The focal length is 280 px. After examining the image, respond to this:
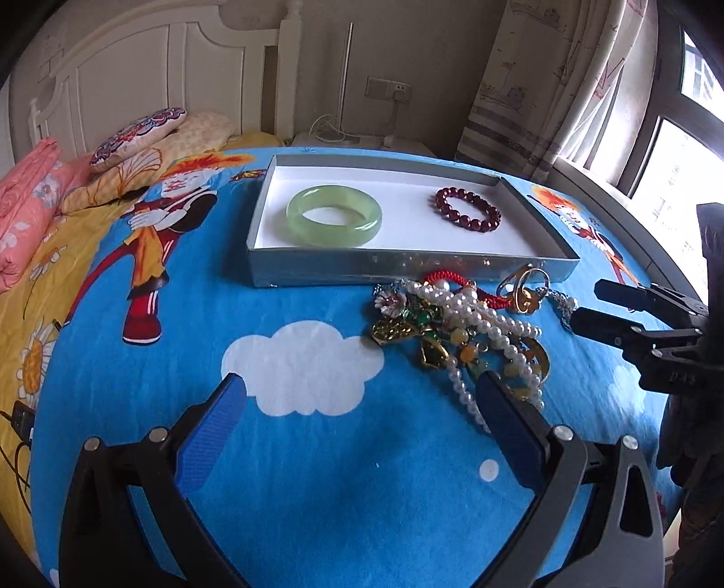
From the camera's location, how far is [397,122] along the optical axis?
955 millimetres

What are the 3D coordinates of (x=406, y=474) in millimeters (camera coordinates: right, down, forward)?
(22, 84, 112)

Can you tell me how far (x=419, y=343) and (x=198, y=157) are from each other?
403 mm

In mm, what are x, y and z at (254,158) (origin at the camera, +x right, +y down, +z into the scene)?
(-146, -192, 329)

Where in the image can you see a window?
(670, 149)

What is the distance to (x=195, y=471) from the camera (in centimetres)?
6.1

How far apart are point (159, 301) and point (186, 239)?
0.070m

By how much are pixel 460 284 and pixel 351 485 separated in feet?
0.486

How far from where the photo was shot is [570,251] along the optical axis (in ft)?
0.729

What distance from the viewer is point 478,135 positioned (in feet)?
2.404

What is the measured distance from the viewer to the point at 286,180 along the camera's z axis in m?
0.277

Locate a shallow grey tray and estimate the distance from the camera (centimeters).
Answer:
(407,265), 17.8 centimeters

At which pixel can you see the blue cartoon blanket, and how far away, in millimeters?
(294,452), 113 millimeters

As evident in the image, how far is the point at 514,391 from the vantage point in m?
0.139

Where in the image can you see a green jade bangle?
(334,222)

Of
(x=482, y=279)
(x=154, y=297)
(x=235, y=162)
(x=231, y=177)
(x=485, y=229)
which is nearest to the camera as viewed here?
(x=154, y=297)

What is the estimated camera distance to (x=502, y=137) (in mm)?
696

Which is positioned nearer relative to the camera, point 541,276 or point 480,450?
point 480,450

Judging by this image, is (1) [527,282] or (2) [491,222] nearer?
(1) [527,282]

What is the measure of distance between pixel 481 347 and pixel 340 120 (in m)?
0.996

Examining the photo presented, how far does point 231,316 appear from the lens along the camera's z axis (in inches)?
6.27

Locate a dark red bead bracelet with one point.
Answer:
(469, 211)
